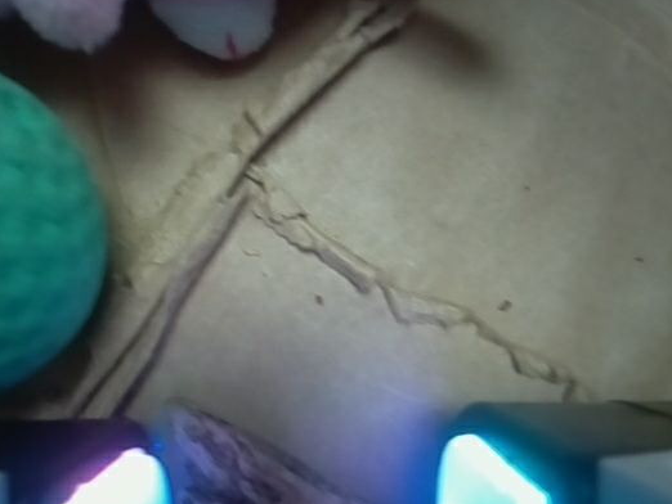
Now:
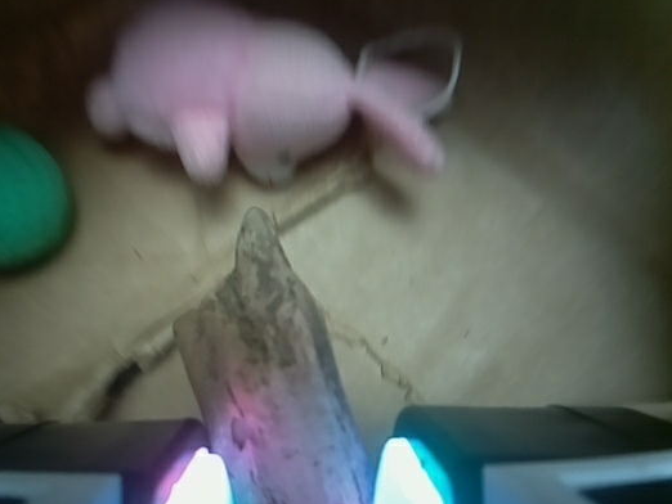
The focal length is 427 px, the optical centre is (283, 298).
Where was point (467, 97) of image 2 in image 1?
out of view
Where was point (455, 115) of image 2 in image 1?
out of view
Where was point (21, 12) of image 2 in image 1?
out of view
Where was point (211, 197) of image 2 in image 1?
[124, 113]
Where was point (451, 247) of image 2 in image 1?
[578, 115]
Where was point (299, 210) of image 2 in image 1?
[295, 100]
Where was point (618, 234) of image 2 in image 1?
out of view
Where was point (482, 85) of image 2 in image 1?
out of view
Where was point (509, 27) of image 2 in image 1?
out of view
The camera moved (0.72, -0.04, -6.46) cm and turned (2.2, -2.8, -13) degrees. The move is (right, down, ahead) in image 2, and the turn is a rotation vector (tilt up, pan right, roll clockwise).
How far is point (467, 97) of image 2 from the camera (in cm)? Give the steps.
In image 1: out of view, so can't triangulate
Depth ≈ 12.8 cm
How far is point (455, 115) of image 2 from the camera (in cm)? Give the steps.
In image 1: out of view, so can't triangulate
Depth ≈ 13.1 cm
